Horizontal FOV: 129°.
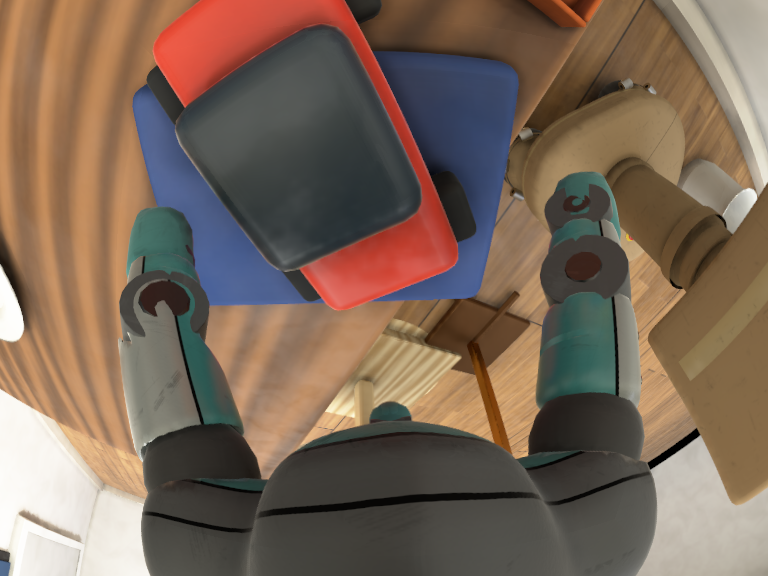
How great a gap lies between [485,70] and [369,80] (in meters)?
0.061

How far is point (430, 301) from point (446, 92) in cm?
109.2

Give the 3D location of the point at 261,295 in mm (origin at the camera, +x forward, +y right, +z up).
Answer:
(165, -62, -4)

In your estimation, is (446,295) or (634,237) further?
(634,237)

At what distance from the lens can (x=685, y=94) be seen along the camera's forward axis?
685 mm

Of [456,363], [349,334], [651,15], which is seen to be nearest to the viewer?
[349,334]

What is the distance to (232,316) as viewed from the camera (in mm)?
203

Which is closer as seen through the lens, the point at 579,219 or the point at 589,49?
the point at 579,219

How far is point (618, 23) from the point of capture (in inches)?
22.90

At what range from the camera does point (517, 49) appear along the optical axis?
0.377ft

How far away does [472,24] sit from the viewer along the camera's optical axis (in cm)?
10.9

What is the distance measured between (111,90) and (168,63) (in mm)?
78

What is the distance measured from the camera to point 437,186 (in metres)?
0.120

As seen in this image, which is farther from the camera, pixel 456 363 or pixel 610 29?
pixel 456 363

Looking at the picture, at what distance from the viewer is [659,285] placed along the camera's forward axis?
123.3 centimetres

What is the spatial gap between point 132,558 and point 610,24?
6.138 m

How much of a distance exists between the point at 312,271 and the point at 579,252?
9.1 cm

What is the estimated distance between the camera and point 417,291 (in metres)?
0.170

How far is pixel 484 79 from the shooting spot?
0.106 meters

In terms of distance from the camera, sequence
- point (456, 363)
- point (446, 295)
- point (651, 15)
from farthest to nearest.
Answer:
1. point (456, 363)
2. point (651, 15)
3. point (446, 295)

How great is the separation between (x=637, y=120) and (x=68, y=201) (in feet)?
2.952

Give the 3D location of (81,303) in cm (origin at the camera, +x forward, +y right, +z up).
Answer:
(18.6, -22.8, -1.2)

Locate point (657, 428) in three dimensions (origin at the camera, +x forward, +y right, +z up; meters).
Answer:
(2.650, 2.968, -1.525)
